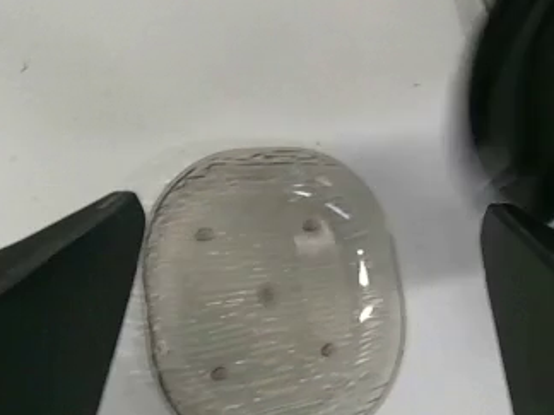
- the surface at x=81, y=103 camera depth: 0.316 m
- the surface at x=265, y=308 distance from lens: 0.344 m
- the surface at x=79, y=311 or the surface at x=130, y=239 in front: the surface at x=79, y=311
- depth to the surface at x=445, y=64: 0.445 m
- the surface at x=443, y=164 to the surface at x=130, y=239 straight line: 0.306 m
- more distant of the surface at x=443, y=164 / the surface at x=532, y=29: the surface at x=443, y=164
